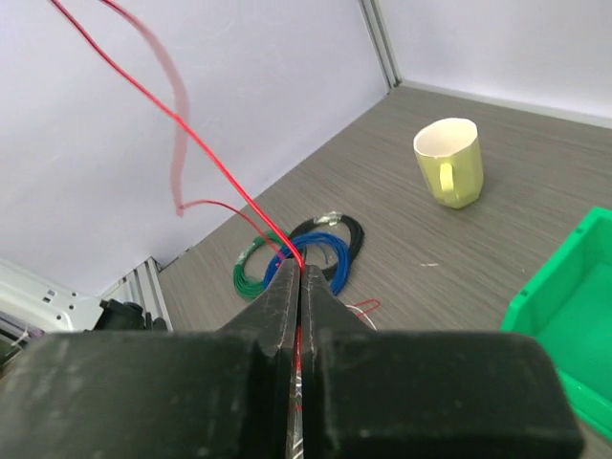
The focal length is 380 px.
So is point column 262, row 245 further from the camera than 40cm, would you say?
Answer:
Yes.
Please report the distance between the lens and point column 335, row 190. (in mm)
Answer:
715mm.
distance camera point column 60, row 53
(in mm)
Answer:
612mm.
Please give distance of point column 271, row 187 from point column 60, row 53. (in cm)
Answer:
43.8cm.
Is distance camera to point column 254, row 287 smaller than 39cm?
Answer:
No.
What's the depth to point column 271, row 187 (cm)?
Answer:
82.2cm.
